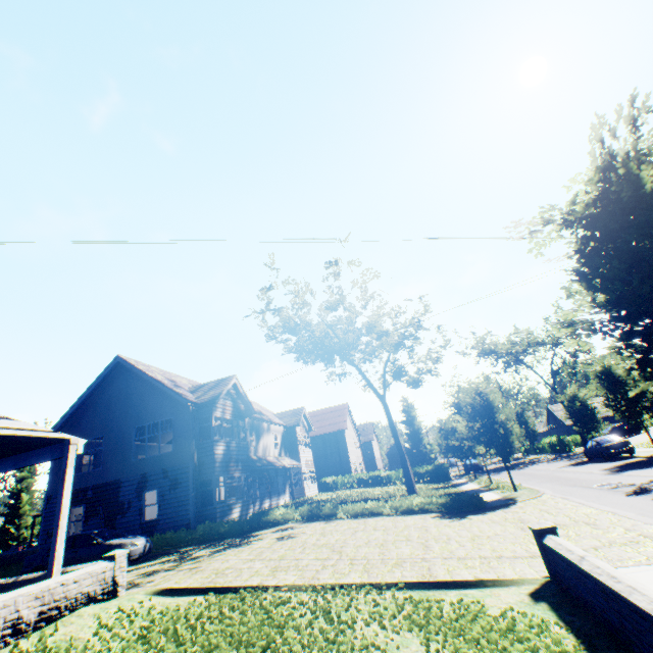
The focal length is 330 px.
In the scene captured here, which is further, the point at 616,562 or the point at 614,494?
the point at 614,494

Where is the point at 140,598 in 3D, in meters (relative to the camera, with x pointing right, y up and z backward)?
(-4.68, -6.83, -8.20)

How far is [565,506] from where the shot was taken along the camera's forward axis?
1263 cm

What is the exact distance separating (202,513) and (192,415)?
5341 millimetres

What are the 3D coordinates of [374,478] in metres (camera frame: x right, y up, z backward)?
(5.67, -17.72, -38.19)

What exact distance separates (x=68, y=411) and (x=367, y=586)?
22710 mm

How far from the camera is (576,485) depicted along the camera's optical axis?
1698cm

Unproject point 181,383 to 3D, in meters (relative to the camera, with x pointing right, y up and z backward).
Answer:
(-10.72, -4.18, -24.08)

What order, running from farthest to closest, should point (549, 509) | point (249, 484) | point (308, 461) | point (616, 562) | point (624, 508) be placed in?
1. point (308, 461)
2. point (249, 484)
3. point (549, 509)
4. point (624, 508)
5. point (616, 562)

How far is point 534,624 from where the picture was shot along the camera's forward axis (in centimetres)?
517

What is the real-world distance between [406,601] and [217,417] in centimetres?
3440

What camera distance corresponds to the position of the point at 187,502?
1773cm

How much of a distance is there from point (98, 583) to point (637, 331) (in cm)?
1265

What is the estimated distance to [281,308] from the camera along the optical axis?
30016 millimetres

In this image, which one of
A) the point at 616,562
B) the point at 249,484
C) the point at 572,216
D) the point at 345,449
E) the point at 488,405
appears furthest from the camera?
the point at 345,449

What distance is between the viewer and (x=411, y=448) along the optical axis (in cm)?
6262

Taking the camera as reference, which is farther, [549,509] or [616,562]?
[549,509]

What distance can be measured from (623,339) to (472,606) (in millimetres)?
5617

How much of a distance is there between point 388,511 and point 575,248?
1536cm

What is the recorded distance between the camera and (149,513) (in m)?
26.9

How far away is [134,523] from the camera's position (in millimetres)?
18062

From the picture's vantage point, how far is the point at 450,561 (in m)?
8.27

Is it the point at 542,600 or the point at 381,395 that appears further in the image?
the point at 381,395
